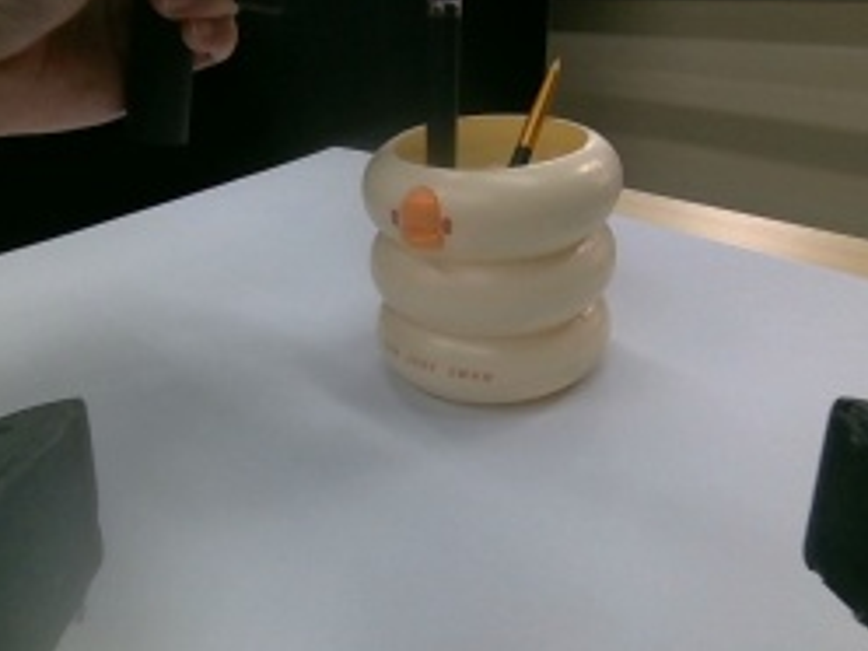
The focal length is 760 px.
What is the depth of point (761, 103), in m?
1.399
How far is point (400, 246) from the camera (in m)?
0.294
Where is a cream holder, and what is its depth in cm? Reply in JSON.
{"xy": [495, 246], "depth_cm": 27.4}
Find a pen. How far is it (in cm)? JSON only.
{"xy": [551, 82], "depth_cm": 32.5}
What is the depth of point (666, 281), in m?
0.398
